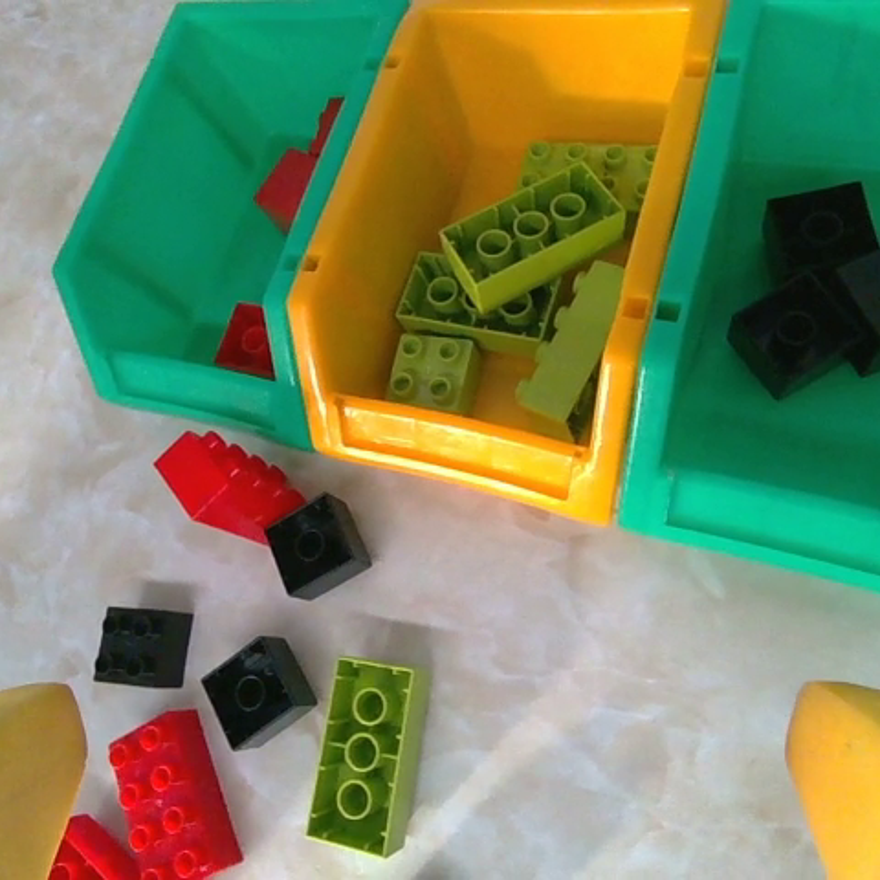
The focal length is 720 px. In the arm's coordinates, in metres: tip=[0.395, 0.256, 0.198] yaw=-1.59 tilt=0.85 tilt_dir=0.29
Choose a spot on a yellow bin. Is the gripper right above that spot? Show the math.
Yellow bin: at (451, 440)
Where the gripper would land: (602, 713)
Gap right in the image ≈ -0.041 m
Gap up in the image ≈ 0.092 m
Image right, in the arm's axes = (cos(yaw), sin(yaw)) = (cos(-1.59), sin(-1.59)) = (-0.019, -1.000)
Image up, in the arm's axes = (-sin(yaw), cos(yaw)) = (1.000, -0.019)
Move = gap right × image right + gap up × image up = -0.041 × (-0.019, -1.000) + 0.092 × (1.000, -0.019) = (0.093, 0.039) m
Goal = tip + move = (0.395, 0.256) + (0.093, 0.039) = (0.488, 0.295) m
Distance to move = √(0.093² + 0.039²) = 0.101 m
Lined up (within 0.02 m)? 0.101 ≥ 0.02, so no
